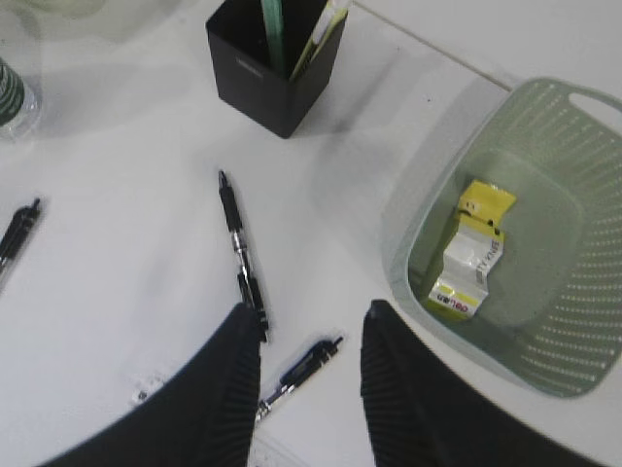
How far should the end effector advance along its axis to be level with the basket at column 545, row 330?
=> 204 mm
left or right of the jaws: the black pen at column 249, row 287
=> Left
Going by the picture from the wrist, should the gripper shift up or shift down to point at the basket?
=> Down
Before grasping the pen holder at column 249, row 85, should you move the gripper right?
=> No
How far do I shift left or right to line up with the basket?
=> Right: 191 mm
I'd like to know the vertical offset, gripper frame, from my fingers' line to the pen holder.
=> Up: 13 mm
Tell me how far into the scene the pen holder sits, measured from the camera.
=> 359 mm
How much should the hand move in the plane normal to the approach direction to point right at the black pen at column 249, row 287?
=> Left: 43 mm and down: 133 mm
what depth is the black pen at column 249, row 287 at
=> 374 mm
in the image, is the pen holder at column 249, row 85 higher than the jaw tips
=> Yes
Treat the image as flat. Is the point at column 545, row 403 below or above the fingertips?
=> Below
